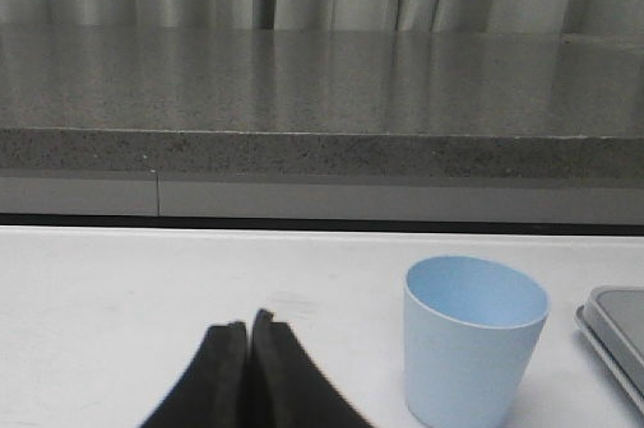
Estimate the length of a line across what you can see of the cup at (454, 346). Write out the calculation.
Actual size ≈ 6.6 cm
Edges: (404, 346), (534, 346)
Size in pixels = 534 - 404 = 130 px
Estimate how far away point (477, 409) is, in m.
0.341
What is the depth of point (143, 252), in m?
0.551
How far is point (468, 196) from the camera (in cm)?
58.8
